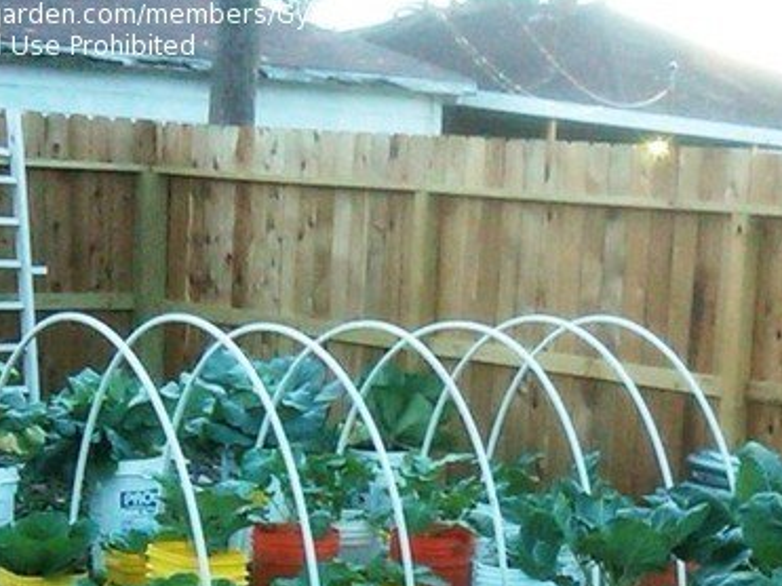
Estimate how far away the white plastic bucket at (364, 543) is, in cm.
686.3
